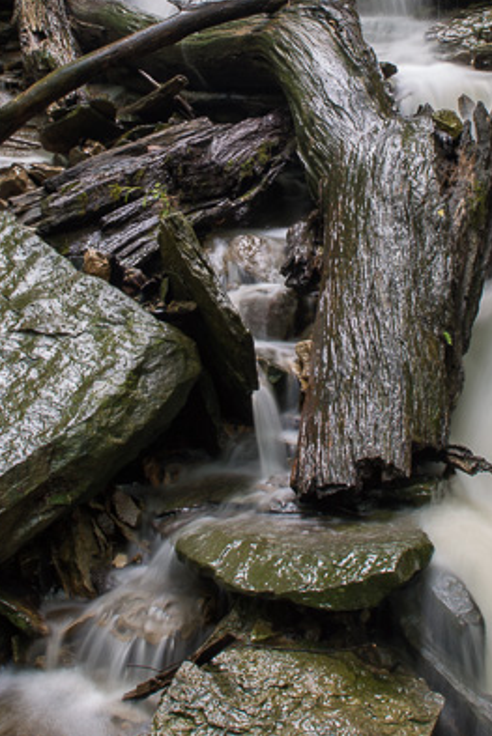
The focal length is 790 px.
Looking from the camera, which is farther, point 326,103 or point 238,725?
point 326,103

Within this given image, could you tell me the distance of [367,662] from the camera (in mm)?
2867

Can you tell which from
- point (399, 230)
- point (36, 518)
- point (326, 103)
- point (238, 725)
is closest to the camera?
point (238, 725)

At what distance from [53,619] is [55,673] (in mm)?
210

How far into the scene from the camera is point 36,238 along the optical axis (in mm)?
4076

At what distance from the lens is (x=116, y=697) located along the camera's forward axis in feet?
10.2

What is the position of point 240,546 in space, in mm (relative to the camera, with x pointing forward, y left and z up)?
(3125, 13, -607)

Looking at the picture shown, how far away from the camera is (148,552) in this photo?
11.7 ft

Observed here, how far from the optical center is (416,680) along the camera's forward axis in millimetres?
2823

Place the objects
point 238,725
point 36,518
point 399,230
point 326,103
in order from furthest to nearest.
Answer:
point 326,103, point 399,230, point 36,518, point 238,725

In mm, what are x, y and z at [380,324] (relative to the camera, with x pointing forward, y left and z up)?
(3652, -621, 225)

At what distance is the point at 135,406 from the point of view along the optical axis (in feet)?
11.3

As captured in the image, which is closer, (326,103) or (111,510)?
(111,510)

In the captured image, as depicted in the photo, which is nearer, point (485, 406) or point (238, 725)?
point (238, 725)

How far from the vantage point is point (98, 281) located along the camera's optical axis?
3.89m

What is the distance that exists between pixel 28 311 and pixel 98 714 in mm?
1622

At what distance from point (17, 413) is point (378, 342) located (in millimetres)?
1547

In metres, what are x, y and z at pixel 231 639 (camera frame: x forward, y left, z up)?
(2.98, 0.04, -0.87)

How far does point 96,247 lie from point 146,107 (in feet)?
6.24

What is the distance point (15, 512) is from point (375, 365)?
1538 millimetres

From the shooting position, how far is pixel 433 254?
3.85 meters

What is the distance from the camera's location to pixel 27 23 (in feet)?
20.7

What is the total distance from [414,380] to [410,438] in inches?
10.5
